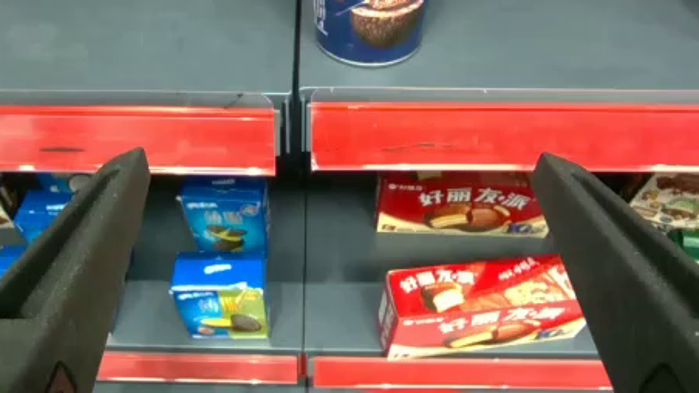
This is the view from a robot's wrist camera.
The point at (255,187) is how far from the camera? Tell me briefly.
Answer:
About 23.4 inches.
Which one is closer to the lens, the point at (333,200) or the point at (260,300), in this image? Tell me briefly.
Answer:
That would be the point at (260,300).
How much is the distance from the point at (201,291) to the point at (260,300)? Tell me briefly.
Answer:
About 2.5 inches.
